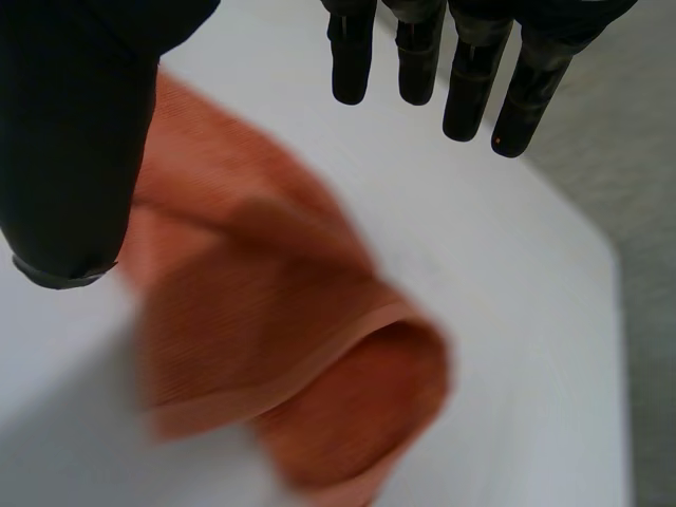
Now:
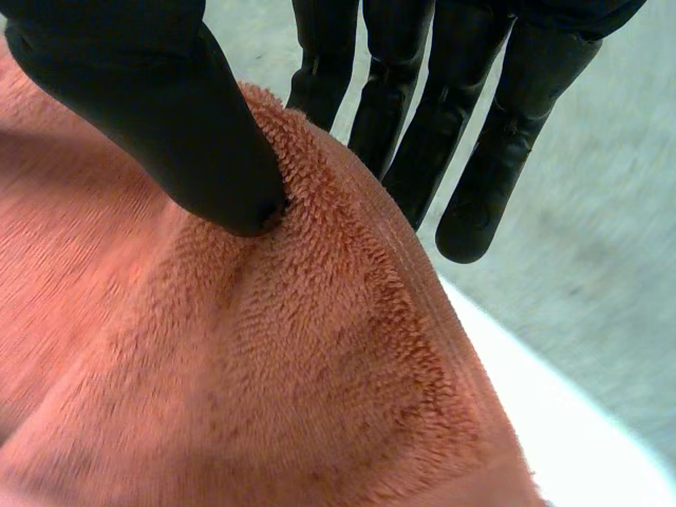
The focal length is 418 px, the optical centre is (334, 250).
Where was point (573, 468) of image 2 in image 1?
[503, 240]
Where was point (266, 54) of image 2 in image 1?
out of view
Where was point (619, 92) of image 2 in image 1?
out of view
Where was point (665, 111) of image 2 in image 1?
out of view
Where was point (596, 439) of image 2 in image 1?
[522, 227]
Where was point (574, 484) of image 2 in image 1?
[503, 249]
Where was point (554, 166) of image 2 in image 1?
out of view
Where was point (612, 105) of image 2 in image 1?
out of view
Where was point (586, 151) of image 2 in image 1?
out of view
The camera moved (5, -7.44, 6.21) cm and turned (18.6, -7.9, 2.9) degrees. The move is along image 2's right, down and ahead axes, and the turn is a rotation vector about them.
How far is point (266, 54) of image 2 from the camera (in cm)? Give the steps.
Same point in image 1: out of view, so can't triangulate
Depth by eye ≈ 70.7 cm
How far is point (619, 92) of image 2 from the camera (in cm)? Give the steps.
Same point in image 1: out of view, so can't triangulate
Depth by eye ≈ 45.8 cm
